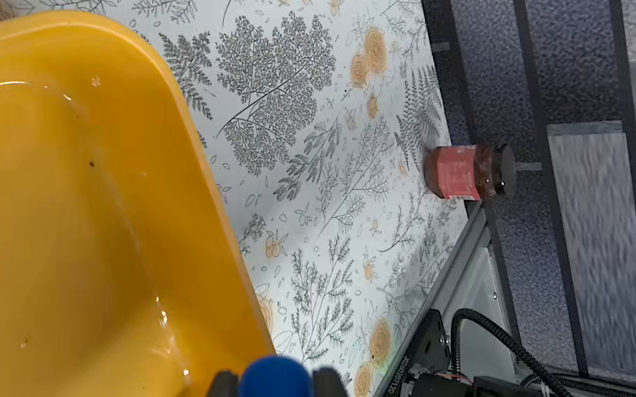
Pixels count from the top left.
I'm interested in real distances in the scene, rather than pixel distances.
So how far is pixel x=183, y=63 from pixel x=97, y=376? 16.8 cm
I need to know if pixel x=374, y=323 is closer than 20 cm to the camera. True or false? False
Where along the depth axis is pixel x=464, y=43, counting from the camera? 62.9 cm
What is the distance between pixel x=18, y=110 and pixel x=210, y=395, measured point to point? 18.2 cm
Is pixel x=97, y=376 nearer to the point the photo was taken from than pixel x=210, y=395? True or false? False
